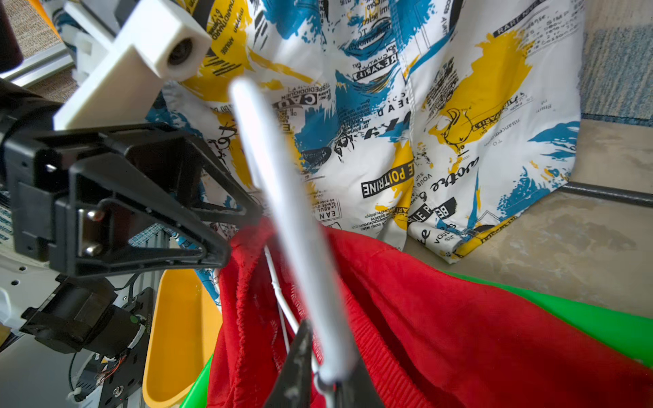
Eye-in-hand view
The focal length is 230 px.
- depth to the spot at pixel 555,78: 0.27 m
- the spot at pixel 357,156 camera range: 0.28 m
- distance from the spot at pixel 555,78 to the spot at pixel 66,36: 0.45 m
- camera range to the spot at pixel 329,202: 0.30 m
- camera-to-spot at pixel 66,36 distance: 0.13 m
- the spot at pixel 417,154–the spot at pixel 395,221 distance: 0.10 m
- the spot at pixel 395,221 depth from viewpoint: 0.30 m
